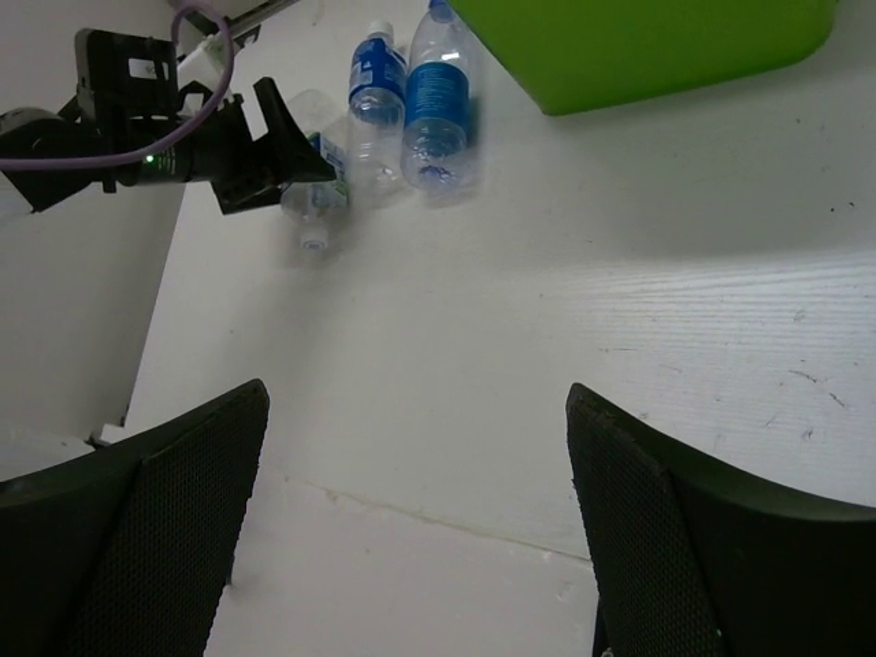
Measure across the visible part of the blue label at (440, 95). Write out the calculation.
Actual size ≈ 5.9 cm
Edges: (408, 94), (468, 97)
Size in the image = √((468 - 408)² + (97 - 94)²) = 60 px
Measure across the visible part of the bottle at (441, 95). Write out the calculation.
Actual size ≈ 6.0 cm
Edges: (407, 95), (468, 96)
Size in the image = √((468 - 407)² + (96 - 95)²) = 61 px
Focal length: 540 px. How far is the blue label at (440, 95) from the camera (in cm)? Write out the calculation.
Distance = focal length × actual size / size in the image = 540 × 5.9 / 60 = 53.1 cm
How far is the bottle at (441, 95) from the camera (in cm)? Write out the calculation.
Distance = focal length × actual size / size in the image = 540 × 6.0 / 61 = 53.1 cm
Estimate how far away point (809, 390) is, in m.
0.331
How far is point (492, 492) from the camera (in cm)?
43.9
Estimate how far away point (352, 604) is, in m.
0.489
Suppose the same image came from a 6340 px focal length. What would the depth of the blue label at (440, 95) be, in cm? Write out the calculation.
Distance = focal length × actual size / size in the image = 6340 × 5.9 / 60 = 623.4 cm
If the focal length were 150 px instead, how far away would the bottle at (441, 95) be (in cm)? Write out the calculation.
Distance = focal length × actual size / size in the image = 150 × 6.0 / 61 = 14.8 cm
